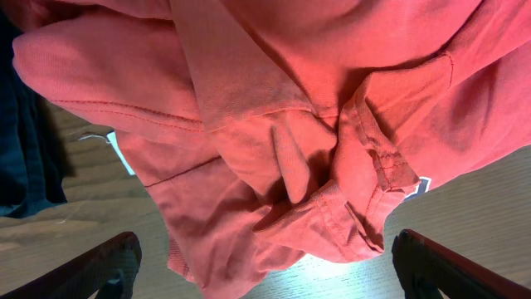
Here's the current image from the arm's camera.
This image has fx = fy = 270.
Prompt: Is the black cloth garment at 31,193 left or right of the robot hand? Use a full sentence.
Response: To center on the black cloth garment at 31,193, the arm must translate left.

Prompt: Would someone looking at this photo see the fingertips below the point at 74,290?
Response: No.

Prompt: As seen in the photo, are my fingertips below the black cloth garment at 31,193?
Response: Yes.

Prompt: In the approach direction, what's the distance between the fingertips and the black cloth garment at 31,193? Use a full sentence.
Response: In the gripper's forward direction, the gap from the tips to the black cloth garment at 31,193 measures 0.057 meters.

